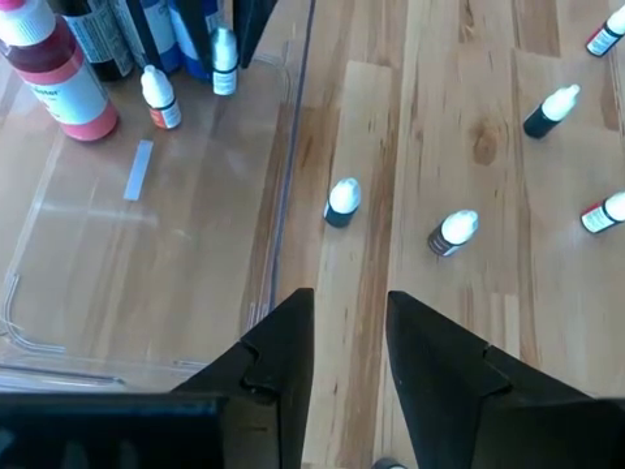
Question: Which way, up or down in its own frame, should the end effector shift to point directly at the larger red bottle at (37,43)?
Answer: Up.

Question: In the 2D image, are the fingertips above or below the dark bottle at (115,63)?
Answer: Below.

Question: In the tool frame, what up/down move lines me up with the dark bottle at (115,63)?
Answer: Up: 2.8 in.

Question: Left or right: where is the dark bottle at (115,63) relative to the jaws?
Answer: Left.

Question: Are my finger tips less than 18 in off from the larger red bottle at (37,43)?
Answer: Yes.

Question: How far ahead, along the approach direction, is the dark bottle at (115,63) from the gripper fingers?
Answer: 8.4 in.

